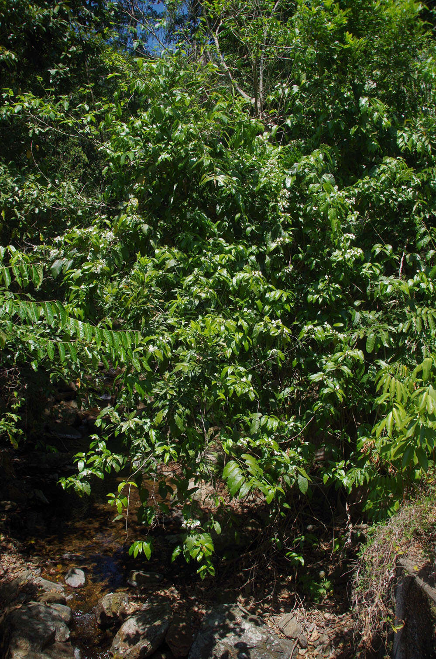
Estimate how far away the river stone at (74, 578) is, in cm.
427.0
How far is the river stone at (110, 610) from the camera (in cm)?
392.2
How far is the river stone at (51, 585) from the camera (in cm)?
411.7
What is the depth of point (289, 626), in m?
3.48
